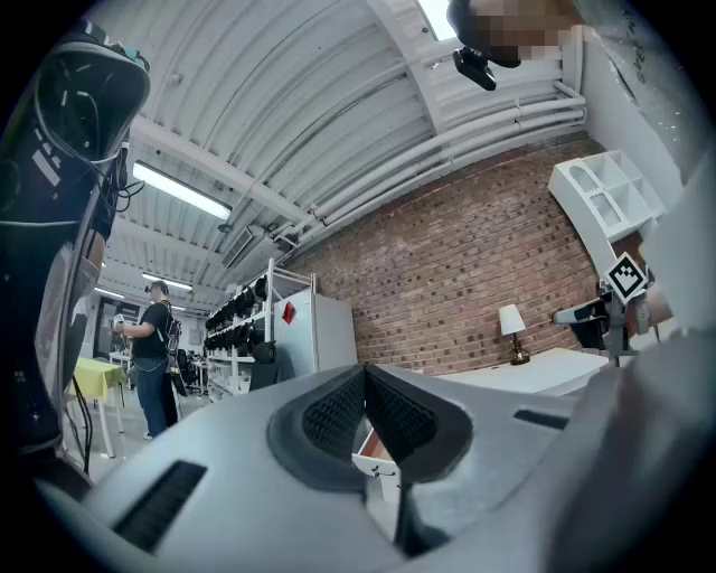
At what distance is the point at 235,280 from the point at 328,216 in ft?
8.973

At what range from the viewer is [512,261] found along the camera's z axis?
1001 mm

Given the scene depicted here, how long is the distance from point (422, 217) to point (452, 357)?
4.137ft

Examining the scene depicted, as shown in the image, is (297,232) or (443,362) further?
(297,232)

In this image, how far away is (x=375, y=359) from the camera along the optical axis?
143.0cm

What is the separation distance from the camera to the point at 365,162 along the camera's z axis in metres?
1.645

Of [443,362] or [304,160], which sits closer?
[443,362]

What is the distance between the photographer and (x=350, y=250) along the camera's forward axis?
1.918 meters

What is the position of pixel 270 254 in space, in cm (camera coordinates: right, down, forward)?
(-137.1, -46.2, 241.3)

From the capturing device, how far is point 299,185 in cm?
179.2

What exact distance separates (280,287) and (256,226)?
1052 mm

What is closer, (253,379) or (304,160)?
(253,379)

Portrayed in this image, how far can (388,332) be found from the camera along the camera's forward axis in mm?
1431

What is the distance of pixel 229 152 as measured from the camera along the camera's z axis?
118.9cm

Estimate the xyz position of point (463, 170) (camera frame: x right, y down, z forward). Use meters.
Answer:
(1.065, -1.159, 1.361)

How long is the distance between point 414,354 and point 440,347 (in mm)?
212

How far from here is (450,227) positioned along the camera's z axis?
4.393ft

